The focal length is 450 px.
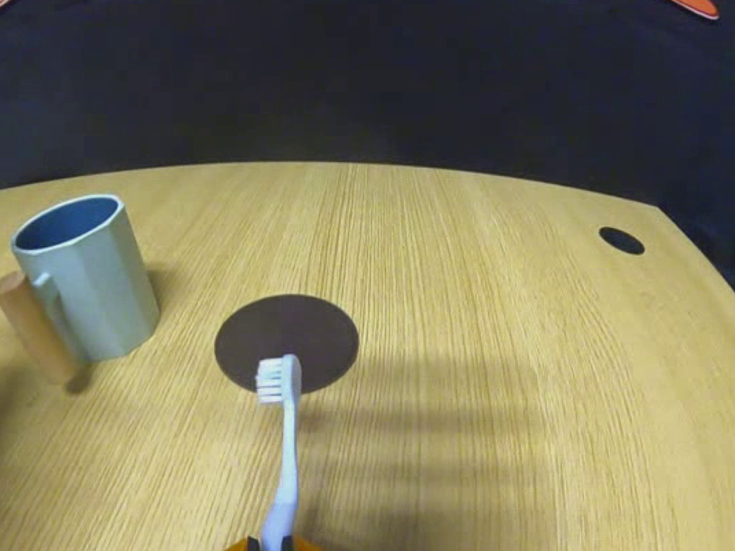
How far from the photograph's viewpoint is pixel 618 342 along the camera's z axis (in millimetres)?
282

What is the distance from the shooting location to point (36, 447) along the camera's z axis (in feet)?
0.56

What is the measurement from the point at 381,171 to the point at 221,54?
9.58 inches

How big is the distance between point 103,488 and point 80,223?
0.19 m

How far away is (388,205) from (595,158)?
0.910 feet

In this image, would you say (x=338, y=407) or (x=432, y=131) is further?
(x=432, y=131)

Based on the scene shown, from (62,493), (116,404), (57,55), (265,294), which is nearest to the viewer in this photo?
(62,493)

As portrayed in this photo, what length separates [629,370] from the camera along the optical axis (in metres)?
0.26

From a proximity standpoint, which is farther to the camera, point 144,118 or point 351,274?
point 144,118

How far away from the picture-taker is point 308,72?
44.7cm

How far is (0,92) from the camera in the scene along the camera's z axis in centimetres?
44.2

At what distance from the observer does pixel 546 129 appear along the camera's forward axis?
1.502 ft

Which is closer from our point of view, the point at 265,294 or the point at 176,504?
the point at 176,504

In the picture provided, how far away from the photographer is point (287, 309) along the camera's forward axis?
0.29 metres

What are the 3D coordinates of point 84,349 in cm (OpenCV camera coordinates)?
(-17.2, 4.6, 22.6)

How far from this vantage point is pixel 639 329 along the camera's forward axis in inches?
11.76

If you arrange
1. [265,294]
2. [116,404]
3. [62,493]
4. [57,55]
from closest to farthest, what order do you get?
[62,493] < [116,404] < [265,294] < [57,55]

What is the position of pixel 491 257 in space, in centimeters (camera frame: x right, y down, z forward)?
(10.5, -2.0, 36.3)

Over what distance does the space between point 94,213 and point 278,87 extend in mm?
305

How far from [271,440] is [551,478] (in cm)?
14.6

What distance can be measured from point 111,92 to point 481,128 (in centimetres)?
45.5

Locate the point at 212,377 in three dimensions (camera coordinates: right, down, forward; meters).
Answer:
(-0.087, 0.064, 0.230)

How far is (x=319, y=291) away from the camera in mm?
307
